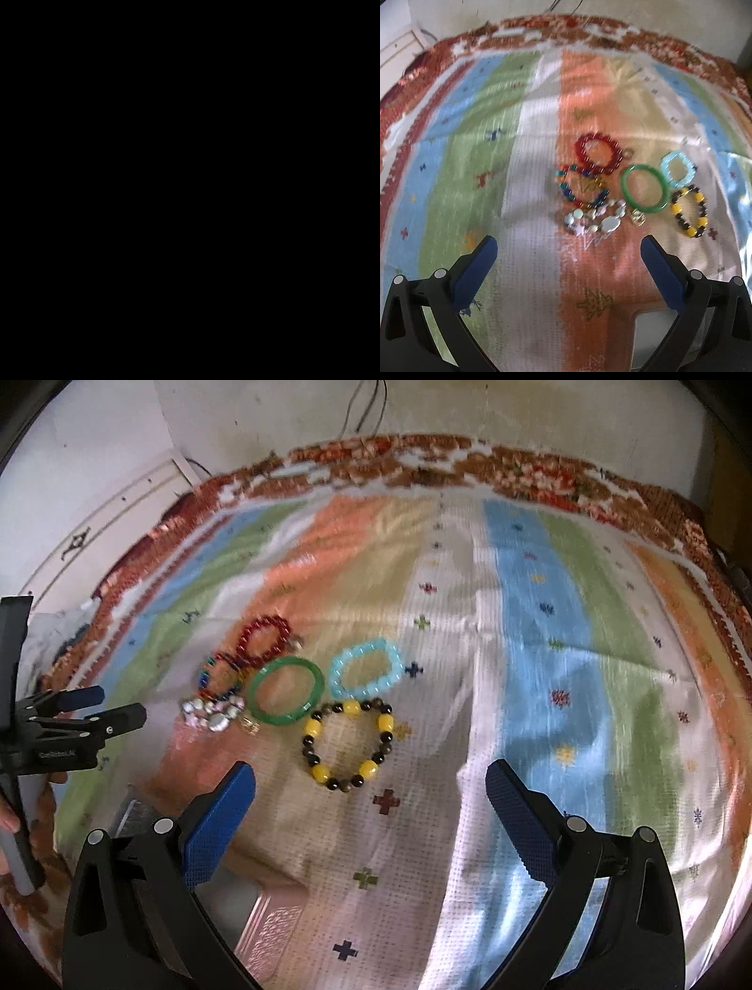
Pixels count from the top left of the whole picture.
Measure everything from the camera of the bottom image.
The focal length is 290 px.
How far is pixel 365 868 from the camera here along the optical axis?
166 millimetres

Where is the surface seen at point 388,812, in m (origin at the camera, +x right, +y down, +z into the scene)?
(0.010, 0.087, 0.190)

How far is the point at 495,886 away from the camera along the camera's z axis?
14.6cm

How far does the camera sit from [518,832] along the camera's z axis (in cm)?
8.0

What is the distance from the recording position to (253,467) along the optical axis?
0.75m

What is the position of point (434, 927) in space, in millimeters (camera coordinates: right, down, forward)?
(37, 150, 131)

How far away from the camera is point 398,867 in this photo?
0.16 metres

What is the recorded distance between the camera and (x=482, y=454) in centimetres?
55.6

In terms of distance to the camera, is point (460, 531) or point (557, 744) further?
point (460, 531)

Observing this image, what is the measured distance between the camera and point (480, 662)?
0.818 ft

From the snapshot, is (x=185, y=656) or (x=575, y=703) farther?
(x=185, y=656)

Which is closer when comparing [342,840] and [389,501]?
[342,840]

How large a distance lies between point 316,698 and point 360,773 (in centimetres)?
8.1

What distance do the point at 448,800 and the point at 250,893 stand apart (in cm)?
14.0

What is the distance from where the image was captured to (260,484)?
68.2 centimetres

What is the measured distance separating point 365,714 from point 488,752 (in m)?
0.10

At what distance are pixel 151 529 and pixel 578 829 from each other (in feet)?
3.93
